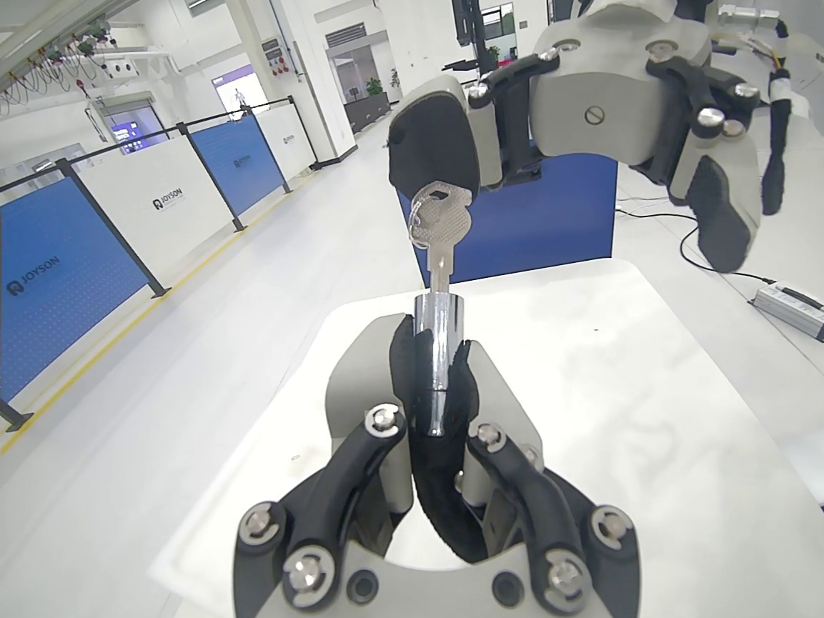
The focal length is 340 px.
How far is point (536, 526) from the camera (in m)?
0.068
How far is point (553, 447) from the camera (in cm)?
36.5
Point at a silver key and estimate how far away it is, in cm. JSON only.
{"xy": [439, 216], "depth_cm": 14.4}
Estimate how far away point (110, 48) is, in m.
3.986
